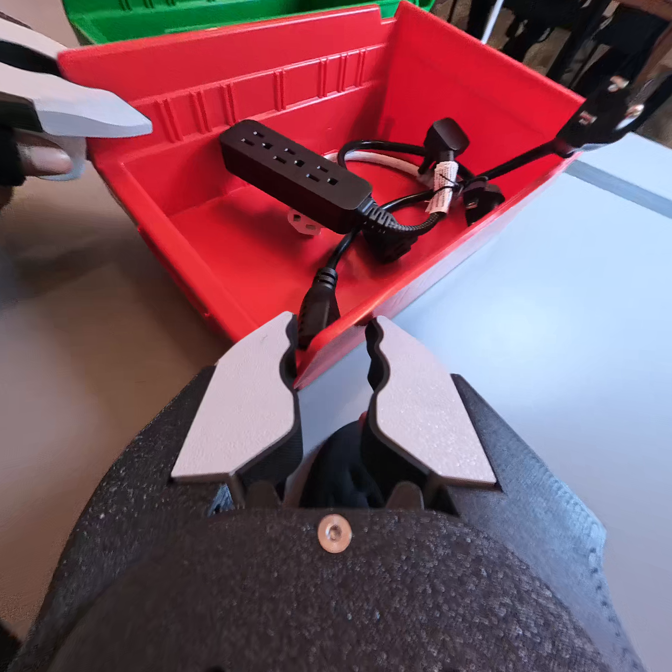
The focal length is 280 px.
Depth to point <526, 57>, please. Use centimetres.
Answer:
Somewhere near 230.3 centimetres.
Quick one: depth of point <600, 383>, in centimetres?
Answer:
It's about 22.2 centimetres away.
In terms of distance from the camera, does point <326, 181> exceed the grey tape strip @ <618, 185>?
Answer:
no
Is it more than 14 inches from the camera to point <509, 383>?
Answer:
no
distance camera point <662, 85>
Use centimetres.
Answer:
It's roughly 122.4 centimetres from the lens.
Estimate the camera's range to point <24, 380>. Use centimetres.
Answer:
I'd say 17.1 centimetres.
